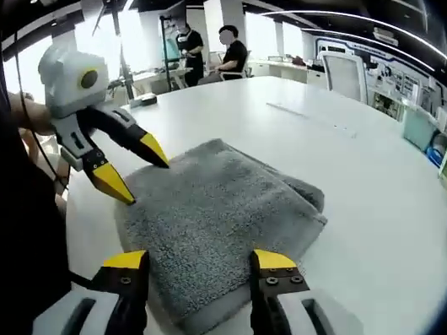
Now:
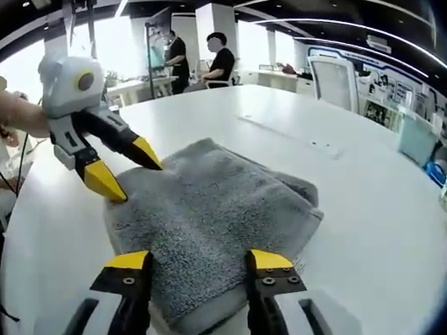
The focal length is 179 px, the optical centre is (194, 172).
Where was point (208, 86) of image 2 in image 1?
[223, 77]
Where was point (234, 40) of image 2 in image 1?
[243, 32]
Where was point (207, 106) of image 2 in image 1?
[240, 95]
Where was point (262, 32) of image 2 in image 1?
[270, 23]
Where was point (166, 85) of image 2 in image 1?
[181, 77]
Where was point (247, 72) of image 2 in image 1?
[258, 63]
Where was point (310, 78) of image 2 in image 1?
[321, 71]
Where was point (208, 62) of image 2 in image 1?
[220, 53]
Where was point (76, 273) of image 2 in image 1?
hidden
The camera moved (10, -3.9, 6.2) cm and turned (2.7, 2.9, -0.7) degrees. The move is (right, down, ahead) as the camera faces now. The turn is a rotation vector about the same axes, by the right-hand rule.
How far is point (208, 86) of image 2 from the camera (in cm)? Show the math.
In image 1: (223, 77)
Lens distortion: too large to triangulate
Depth by eye ~ 201.3 cm
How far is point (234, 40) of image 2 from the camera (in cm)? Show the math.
In image 1: (243, 32)
Lens distortion: too large to triangulate
Depth by eye ~ 360.6 cm
